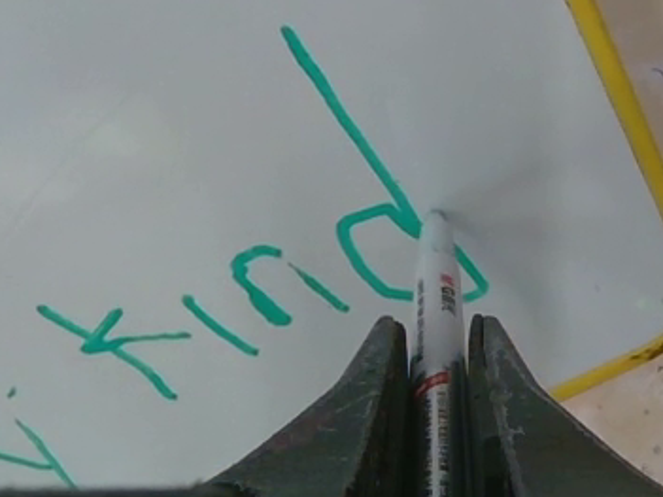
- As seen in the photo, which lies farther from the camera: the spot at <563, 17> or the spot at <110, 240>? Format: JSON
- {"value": "spot at <110, 240>"}
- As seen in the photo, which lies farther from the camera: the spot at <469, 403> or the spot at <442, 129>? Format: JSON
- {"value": "spot at <442, 129>"}
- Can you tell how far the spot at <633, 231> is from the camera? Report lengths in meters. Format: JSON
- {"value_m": 0.208}
